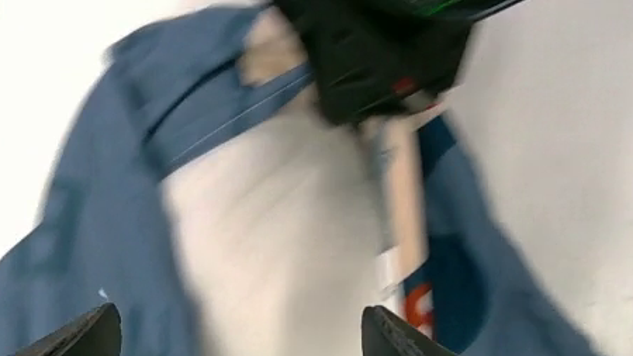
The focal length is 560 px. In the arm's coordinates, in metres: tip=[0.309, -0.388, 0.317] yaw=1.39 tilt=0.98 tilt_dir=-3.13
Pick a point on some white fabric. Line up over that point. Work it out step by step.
White fabric: pixel (273, 213)
Going straight down, the gripper lands at: (366, 297)
Gap right in the image ≈ -0.038 m
Gap up in the image ≈ 0.051 m
Image right, in the arm's axes = (cos(yaw), sin(yaw)) = (cos(1.39), sin(1.39)) = (0.180, 0.984)
Image up, in the arm's axes = (-sin(yaw), cos(yaw)) = (-0.984, 0.180)
Move = gap right × image right + gap up × image up = -0.038 × (0.180, 0.984) + 0.051 × (-0.984, 0.180) = (-0.057, -0.028) m
New position = tip + move = (0.309, -0.388) + (-0.057, -0.028) = (0.252, -0.416) m
Length of the move = √((-0.057)² + (-0.028)²) = 0.064 m
Already lined up (within 0.02 m)? 0.064 ≥ 0.02, so no
